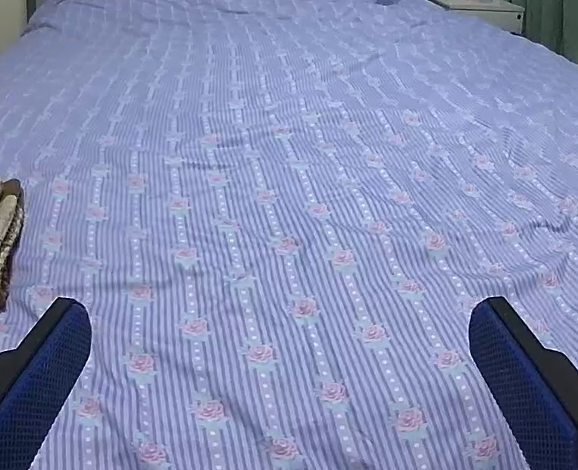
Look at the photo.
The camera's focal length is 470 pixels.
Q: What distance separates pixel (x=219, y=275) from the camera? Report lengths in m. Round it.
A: 0.44
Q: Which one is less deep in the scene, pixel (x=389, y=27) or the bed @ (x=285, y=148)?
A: bed @ (x=285, y=148)
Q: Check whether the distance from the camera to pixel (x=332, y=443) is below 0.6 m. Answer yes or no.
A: Yes
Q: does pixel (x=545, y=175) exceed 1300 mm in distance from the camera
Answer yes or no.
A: No
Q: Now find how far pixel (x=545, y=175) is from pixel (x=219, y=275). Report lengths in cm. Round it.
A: 44
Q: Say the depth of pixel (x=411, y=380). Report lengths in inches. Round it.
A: 14
